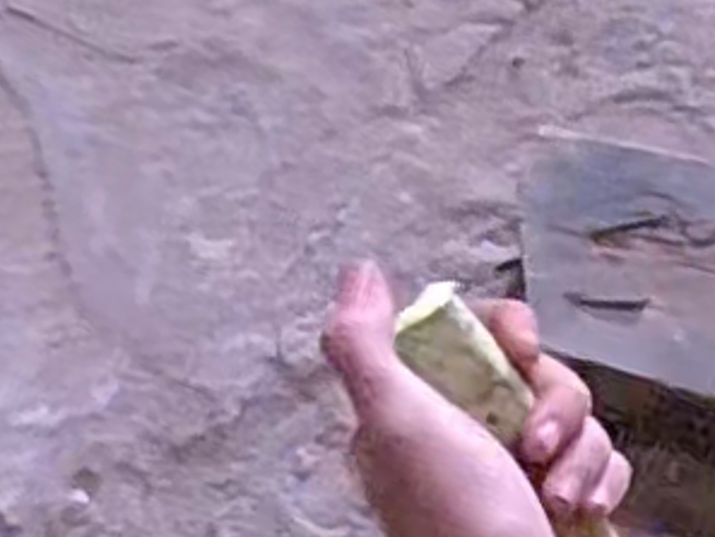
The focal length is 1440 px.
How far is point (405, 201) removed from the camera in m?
0.763

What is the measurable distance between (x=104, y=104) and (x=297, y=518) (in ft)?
0.811

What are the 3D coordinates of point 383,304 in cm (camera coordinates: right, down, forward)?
(0.8, 1.1, 43.0)

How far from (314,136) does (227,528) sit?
209 mm

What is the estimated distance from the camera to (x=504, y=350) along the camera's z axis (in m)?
0.440

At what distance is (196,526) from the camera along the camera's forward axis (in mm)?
722

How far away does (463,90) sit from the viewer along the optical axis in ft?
2.581

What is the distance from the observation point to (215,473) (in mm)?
730

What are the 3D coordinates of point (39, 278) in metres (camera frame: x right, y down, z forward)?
(-0.159, 0.004, 0.761)

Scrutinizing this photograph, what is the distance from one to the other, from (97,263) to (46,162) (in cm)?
6.6

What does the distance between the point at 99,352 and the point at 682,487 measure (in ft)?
0.974

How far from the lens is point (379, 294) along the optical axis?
0.432m

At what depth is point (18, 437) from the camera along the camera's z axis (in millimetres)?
737

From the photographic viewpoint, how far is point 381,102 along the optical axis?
783 mm

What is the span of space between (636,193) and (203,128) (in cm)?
24.8

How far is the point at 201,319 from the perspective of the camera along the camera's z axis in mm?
746

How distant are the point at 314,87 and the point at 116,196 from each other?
0.387 ft

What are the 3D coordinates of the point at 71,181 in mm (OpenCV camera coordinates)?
(-148, -46, 781)
